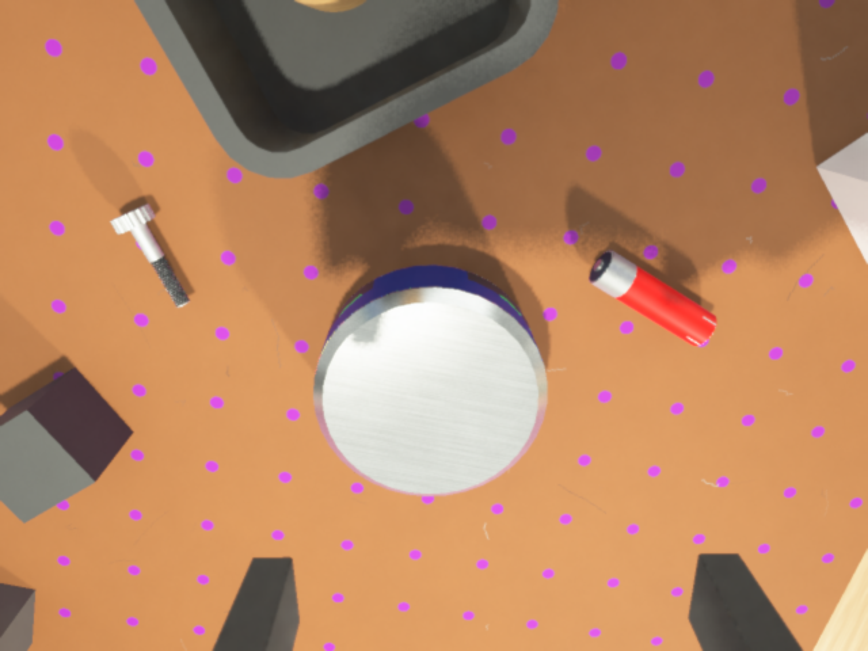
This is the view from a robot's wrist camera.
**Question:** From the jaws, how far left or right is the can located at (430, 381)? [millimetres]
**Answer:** Left: 14 millimetres

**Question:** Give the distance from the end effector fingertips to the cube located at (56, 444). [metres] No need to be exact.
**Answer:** 0.18 metres

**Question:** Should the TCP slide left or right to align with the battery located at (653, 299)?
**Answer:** Right

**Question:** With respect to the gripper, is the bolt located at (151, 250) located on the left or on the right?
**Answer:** Left

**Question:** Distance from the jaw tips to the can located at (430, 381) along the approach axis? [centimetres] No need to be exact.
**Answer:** 10 centimetres

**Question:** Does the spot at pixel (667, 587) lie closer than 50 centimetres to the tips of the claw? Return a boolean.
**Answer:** True

